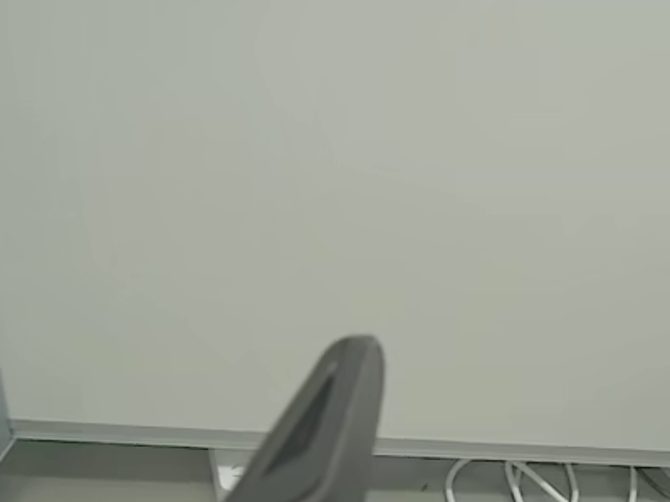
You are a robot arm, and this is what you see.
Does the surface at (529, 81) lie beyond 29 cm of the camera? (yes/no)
yes
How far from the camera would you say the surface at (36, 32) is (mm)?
Close to 650 mm.
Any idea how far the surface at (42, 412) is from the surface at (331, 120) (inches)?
I get 14.9 in.
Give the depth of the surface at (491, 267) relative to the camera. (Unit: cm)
Somewhere near 69.0 cm.
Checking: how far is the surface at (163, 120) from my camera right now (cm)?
About 66.7 cm from the camera.
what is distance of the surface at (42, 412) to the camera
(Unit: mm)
About 800 mm from the camera.
